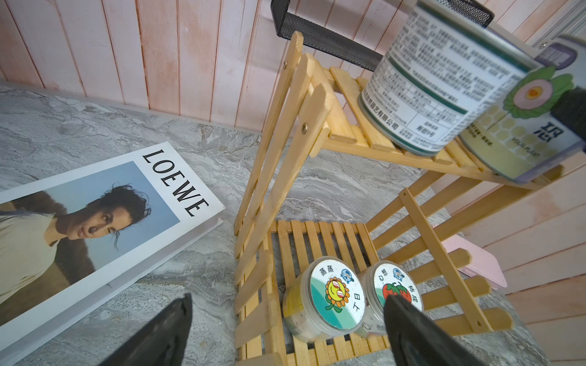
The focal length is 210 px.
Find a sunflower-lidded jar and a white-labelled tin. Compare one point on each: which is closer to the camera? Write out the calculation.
Sunflower-lidded jar: at (324, 304), depth ~ 23.1 cm
White-labelled tin: at (446, 69), depth ~ 10.8 cm
Comparison: 10.8 < 23.1
Closer to the camera: white-labelled tin
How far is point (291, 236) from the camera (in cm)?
39.0
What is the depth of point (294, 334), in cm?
27.7
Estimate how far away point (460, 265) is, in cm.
28.4
